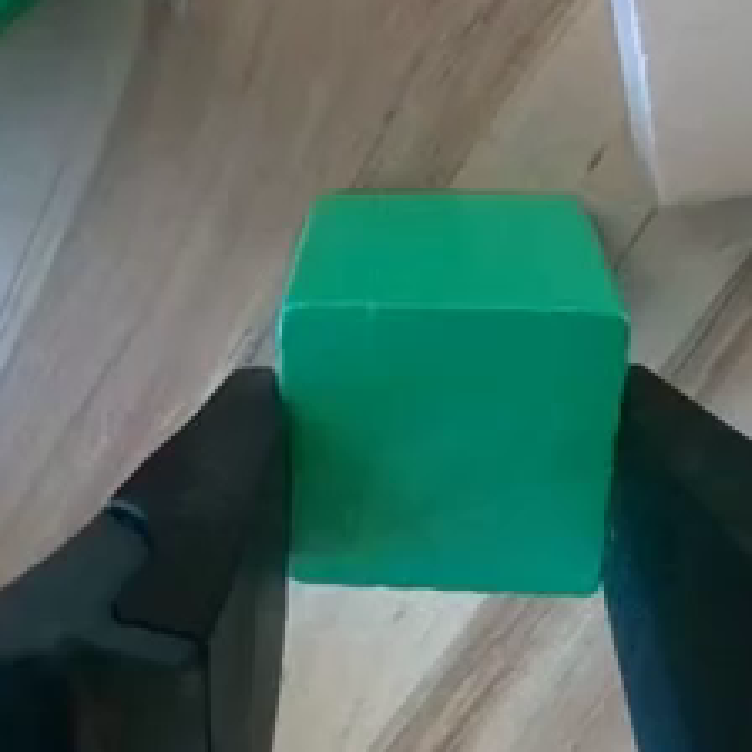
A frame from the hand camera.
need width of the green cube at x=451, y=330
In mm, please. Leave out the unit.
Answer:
29
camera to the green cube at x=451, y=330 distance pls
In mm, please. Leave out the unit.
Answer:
93
